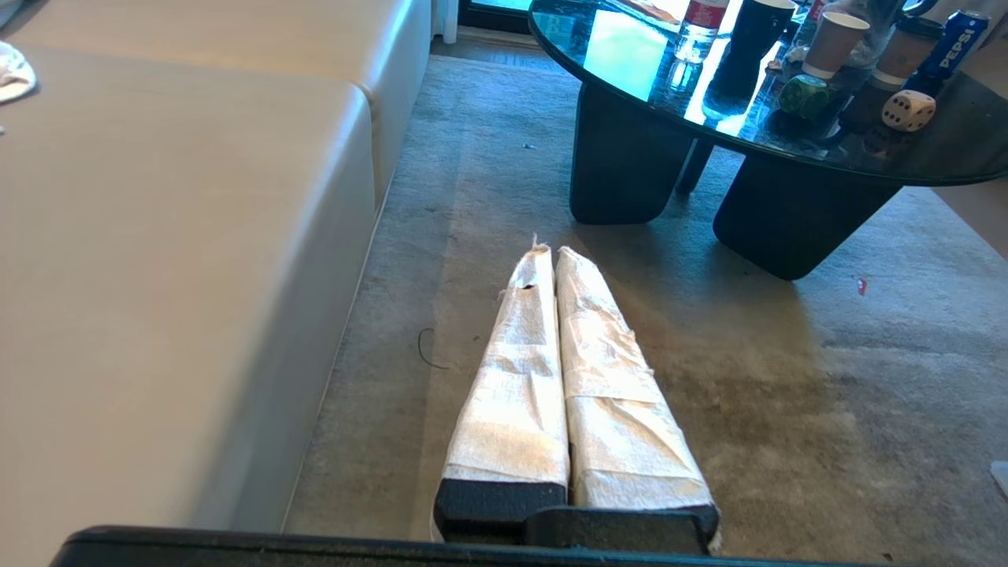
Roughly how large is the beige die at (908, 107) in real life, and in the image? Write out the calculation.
True span ≈ 6.0 cm
Edge pixels: (903, 130), (913, 91)
Apparent span = √((913 - 903)² + (130 - 91)²) = 40 px
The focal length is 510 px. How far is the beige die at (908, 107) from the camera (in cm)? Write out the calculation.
Distance from the camera = focal length · true span / apparent span = 510 · 6.0 / 40 = 76.5 cm
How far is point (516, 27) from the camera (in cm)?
216.6
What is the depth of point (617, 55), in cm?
89.9
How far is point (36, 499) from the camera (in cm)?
28.3
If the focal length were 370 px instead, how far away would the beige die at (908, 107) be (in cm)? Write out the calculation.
Distance from the camera = focal length · true span / apparent span = 370 · 6.0 / 40 = 55.5 cm
